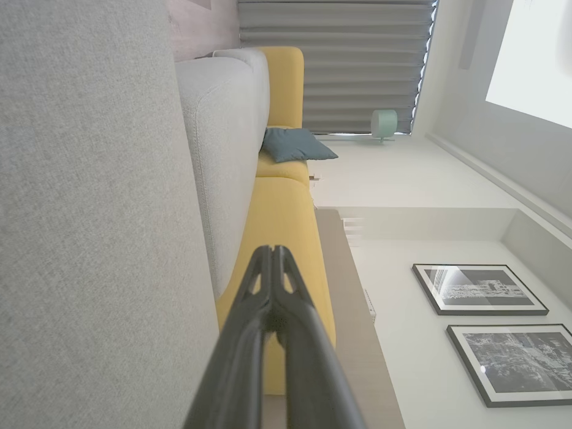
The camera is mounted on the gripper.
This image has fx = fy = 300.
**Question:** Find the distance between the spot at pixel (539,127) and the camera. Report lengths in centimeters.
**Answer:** The spot at pixel (539,127) sits about 233.3 cm away.

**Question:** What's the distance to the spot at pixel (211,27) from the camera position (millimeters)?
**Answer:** Approximately 2075 mm.

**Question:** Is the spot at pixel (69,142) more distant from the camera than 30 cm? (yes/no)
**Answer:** No.

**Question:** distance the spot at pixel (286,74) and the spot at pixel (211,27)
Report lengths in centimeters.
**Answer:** Straight line: 83.0 cm.

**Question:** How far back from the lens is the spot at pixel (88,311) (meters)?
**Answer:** I'd say 0.186 m.

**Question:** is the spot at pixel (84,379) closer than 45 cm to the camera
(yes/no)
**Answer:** Yes.

